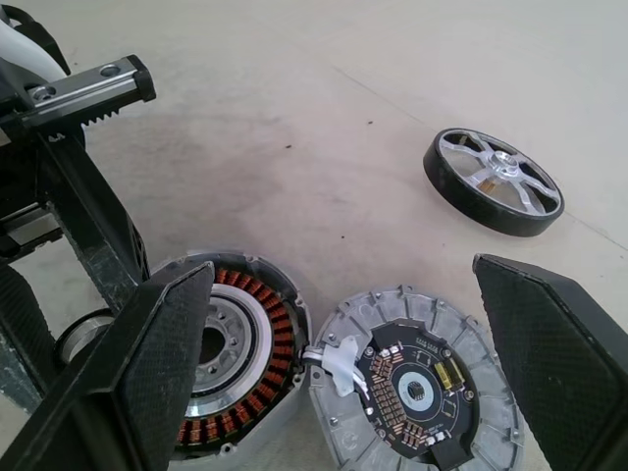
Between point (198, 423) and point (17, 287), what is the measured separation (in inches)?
2.67

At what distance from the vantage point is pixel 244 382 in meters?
0.14

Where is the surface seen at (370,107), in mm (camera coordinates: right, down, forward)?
(46, -97, 291)

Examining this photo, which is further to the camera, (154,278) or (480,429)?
(480,429)

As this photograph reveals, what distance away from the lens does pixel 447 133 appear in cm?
24.5

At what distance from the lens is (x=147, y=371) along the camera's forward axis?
63 mm

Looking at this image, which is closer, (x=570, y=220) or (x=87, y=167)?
(x=87, y=167)

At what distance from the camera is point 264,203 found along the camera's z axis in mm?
229

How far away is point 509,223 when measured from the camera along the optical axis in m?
0.21

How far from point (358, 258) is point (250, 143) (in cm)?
11.6

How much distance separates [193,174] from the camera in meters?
0.25

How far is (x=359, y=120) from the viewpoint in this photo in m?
0.28

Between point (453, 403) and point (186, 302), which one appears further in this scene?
point (453, 403)

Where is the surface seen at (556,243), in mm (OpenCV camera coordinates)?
(134, 4, 208)

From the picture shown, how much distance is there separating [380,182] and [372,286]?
7.6 cm

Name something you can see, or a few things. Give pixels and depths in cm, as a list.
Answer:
- motor housing (235,357): 14.0 cm
- lid (418,384): 13.5 cm

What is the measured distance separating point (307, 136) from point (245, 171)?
0.05 m

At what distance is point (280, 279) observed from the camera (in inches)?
6.54
